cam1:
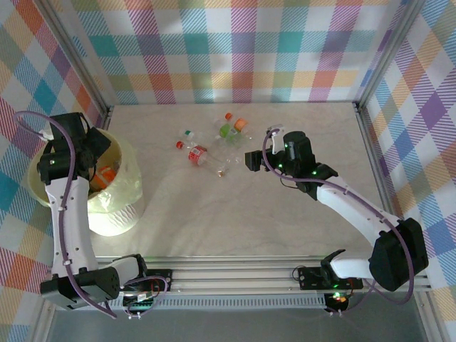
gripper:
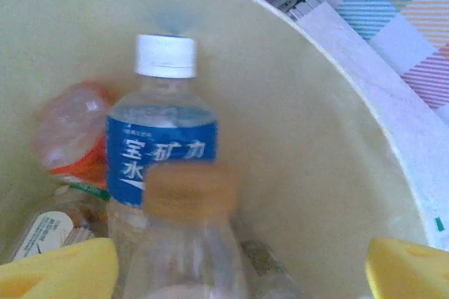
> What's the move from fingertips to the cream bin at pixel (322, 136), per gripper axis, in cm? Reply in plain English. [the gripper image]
4.3 cm right, 0.2 cm up and 7.6 cm forward, relative to the hand.
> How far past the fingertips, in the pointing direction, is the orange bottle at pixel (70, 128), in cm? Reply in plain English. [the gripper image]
Close to 10.2 cm.
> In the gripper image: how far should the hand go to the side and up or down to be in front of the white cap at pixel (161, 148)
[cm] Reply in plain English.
Jog 3.8 cm left and 0.2 cm up.
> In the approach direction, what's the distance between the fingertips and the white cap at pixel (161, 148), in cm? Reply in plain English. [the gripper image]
6.4 cm forward.
